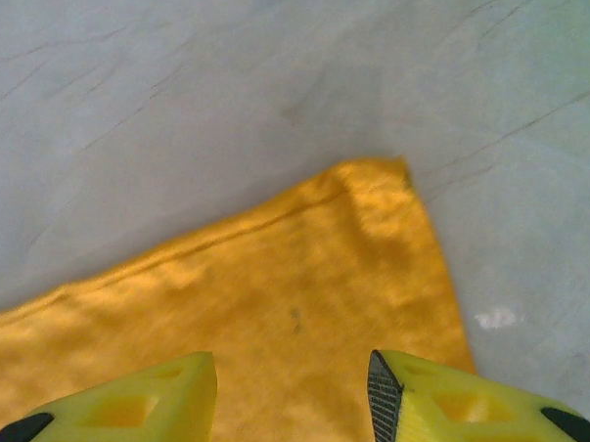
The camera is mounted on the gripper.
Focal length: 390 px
Question: What depth would a depth sensor at the camera report for the point at (289, 247) (centimeters)? Leave out the unit.
Answer: 13.2

Question: distance from camera to the point at (418, 9) (centimeters)? Leave out the unit.
Answer: 11.1

Question: I'd like to know the distance between the point at (289, 247) and the point at (418, 9). (in centimeters) Leave out the unit.
Answer: 8.2

Question: What's the depth of the point at (364, 291) in this frame (centimeters)? Leave out the unit.
Answer: 13.5

Question: what depth is the point at (576, 379) at
(in centimeters) Leave out the unit.
Answer: 13.9

Question: depth of the point at (117, 178)
(in centimeters) Leave out the unit.
Answer: 13.3

